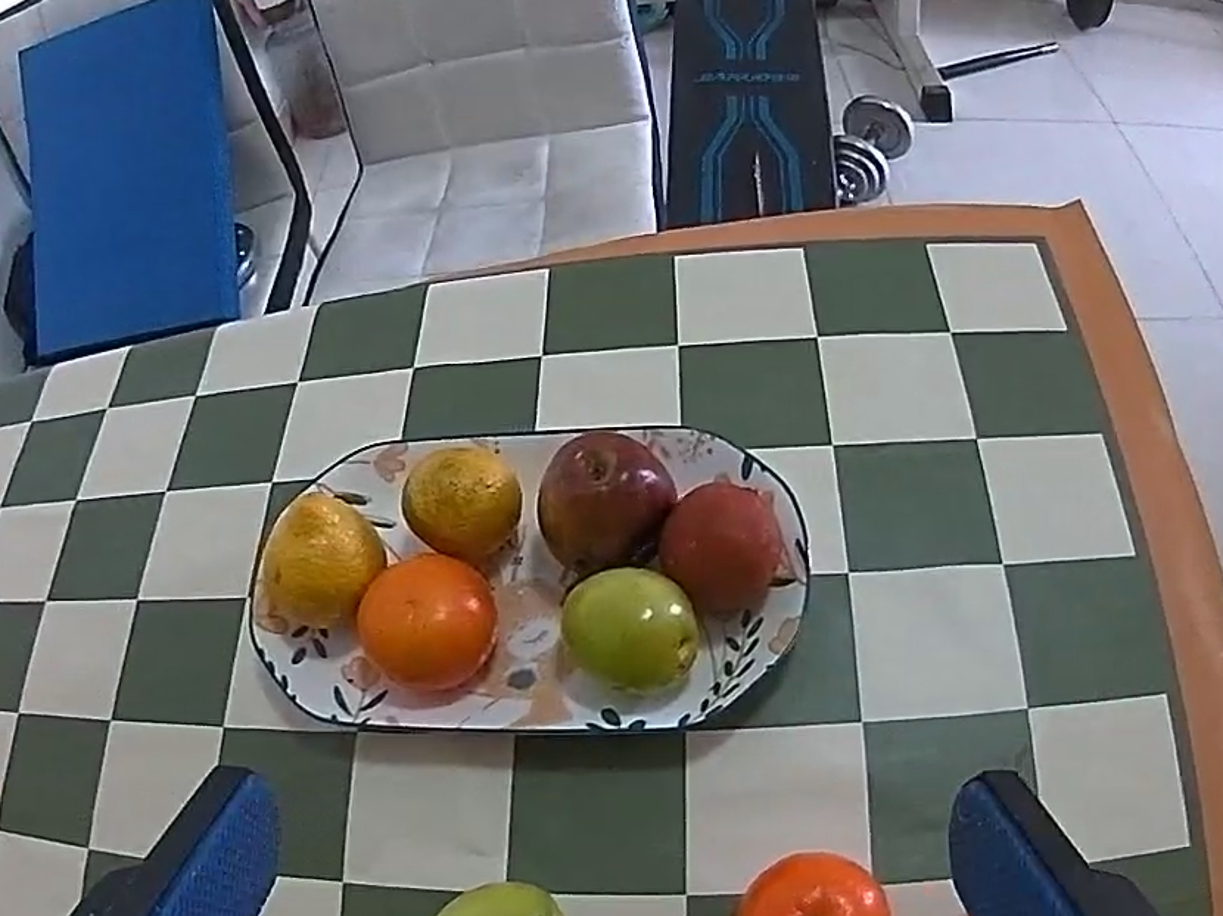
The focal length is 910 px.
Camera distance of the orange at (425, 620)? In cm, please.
38.9 cm

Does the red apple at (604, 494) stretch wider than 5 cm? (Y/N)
Y

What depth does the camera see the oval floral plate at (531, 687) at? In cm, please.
41.7 cm

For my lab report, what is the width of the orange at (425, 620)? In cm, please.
6.3 cm

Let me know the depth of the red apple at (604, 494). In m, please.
0.398 m

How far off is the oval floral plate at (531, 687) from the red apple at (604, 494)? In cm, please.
9.7 cm

